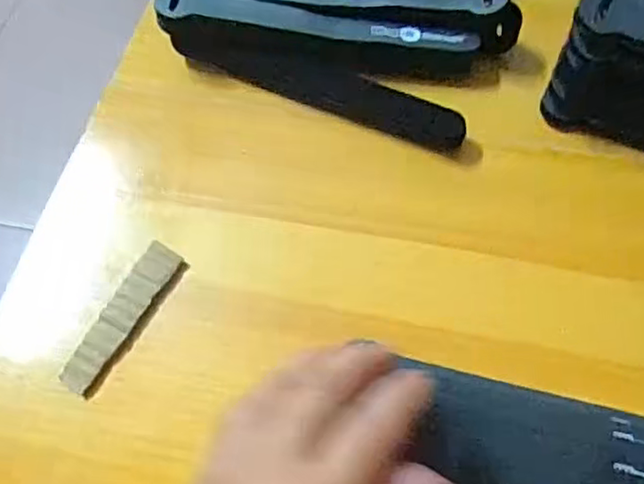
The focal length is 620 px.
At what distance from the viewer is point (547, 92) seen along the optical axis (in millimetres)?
369

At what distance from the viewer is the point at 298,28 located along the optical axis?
0.383 meters

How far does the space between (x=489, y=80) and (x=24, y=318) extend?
305 mm

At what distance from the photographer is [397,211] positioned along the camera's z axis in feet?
1.173

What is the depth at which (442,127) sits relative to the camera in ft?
1.210

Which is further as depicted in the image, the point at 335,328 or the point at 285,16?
the point at 285,16

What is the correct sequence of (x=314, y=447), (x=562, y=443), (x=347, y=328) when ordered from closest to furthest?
(x=314, y=447)
(x=562, y=443)
(x=347, y=328)

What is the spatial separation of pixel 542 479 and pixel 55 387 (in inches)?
9.44

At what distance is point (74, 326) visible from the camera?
1.070 ft

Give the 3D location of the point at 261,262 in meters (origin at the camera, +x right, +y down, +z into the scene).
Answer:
(-0.034, 0.012, 0.350)

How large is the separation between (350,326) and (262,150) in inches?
4.98

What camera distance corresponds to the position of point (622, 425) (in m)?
0.292

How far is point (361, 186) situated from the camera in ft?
1.207

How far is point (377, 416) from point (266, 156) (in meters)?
0.201

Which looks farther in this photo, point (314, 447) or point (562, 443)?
point (562, 443)

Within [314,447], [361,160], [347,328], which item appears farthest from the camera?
[361,160]

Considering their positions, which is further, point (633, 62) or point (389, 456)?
point (633, 62)

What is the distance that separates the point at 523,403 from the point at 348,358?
0.339 ft

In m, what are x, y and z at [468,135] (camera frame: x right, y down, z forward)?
(0.088, -0.064, 0.373)

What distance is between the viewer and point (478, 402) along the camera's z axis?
0.983 feet

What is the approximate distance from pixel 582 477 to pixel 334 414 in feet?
0.439

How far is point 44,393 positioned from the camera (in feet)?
1.025

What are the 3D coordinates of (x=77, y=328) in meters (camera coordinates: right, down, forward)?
(-0.128, 0.045, 0.326)
